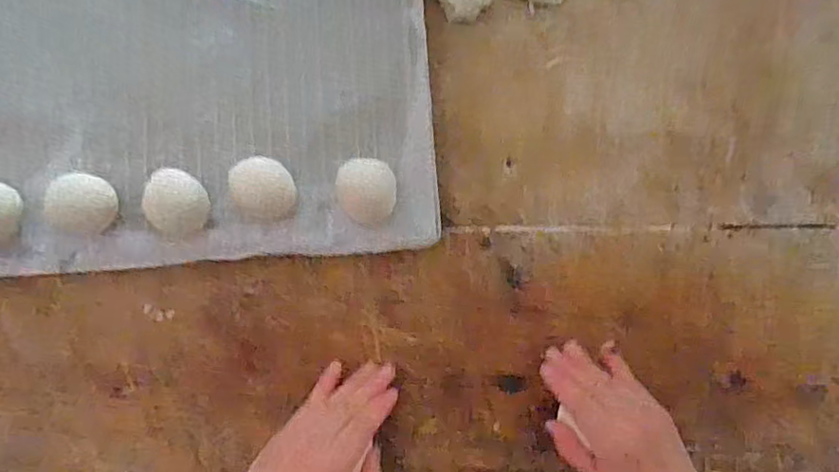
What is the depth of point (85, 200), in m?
0.43
